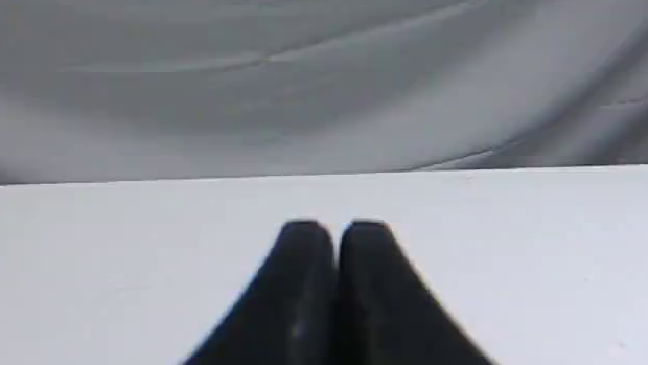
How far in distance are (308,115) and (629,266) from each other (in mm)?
776

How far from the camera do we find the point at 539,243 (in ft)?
2.039

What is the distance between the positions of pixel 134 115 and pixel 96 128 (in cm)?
5.5

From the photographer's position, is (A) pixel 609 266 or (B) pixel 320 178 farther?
(B) pixel 320 178

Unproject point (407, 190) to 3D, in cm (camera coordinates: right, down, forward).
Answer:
(6.0, 0.6, 68.8)

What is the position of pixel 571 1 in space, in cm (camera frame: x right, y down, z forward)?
(33.6, -24.5, 127.1)

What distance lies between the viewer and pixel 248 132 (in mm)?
1332

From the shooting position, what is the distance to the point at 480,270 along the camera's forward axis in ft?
1.948

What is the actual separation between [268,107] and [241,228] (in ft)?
2.217

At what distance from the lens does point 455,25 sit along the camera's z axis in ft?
4.171

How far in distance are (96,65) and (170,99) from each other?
109mm

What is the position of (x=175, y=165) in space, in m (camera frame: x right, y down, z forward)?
(-0.210, -0.024, 1.351)

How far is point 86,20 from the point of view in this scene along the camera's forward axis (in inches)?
47.26

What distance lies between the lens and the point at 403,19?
1.251 metres

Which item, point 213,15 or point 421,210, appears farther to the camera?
point 213,15

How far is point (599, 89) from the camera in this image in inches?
53.36

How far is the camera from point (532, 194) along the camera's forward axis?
26.74 inches

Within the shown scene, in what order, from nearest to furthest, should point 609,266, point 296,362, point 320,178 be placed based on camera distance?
point 296,362 → point 609,266 → point 320,178

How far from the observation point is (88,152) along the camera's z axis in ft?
4.339

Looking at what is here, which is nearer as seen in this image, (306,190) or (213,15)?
(306,190)

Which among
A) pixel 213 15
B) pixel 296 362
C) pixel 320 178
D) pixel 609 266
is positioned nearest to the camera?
pixel 296 362

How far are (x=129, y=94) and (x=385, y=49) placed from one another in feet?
1.149

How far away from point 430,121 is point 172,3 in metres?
0.402
